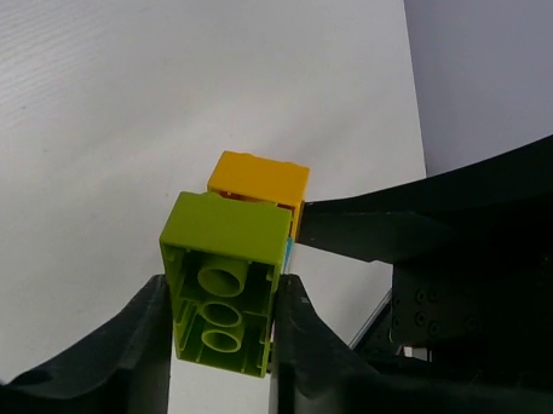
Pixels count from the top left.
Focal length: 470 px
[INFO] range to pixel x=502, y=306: 17 cm
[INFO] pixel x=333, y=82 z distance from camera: 47 cm
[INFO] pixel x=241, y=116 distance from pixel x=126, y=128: 11 cm
